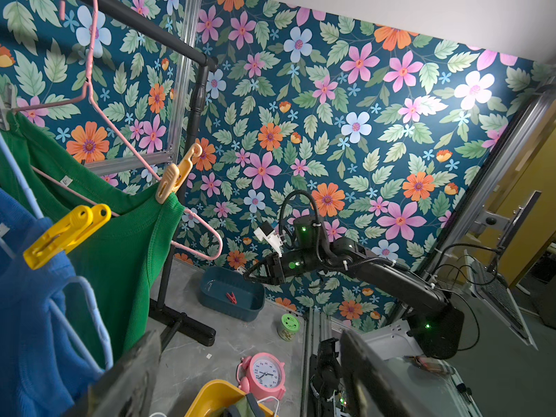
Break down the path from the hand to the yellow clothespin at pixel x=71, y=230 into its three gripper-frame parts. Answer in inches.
4 inches to the left, 0 inches up, 2 inches forward
